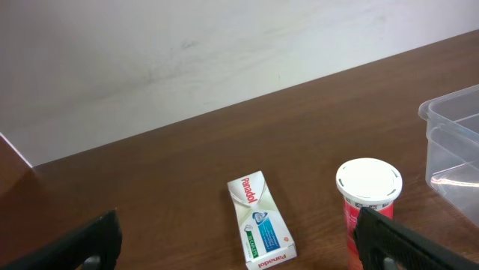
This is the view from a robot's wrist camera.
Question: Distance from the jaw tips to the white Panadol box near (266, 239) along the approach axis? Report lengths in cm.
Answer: About 10.6cm.

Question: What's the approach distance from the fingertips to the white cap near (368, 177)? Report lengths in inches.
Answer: Around 1.9in to go.

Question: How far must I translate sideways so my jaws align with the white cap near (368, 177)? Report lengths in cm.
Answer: About 7.7cm right.

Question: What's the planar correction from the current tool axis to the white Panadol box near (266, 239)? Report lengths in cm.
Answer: Move 2.8cm right and 13.3cm down.

